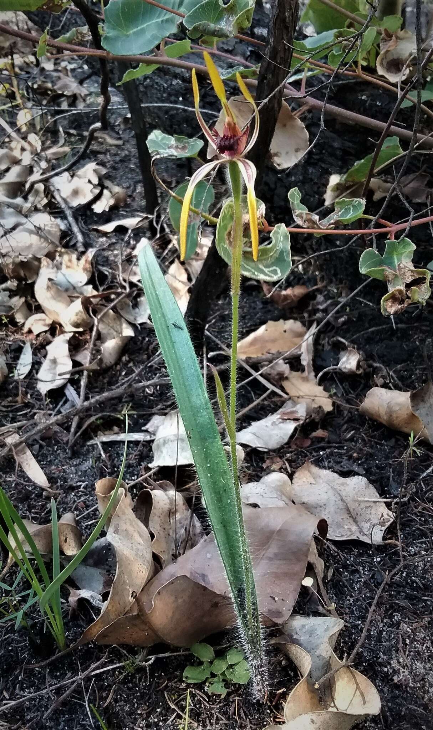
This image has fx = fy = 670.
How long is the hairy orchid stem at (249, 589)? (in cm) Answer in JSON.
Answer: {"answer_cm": 22.8}
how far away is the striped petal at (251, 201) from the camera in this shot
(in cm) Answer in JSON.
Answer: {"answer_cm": 21.6}
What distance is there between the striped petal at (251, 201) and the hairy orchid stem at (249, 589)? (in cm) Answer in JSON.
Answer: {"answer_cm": 16.6}
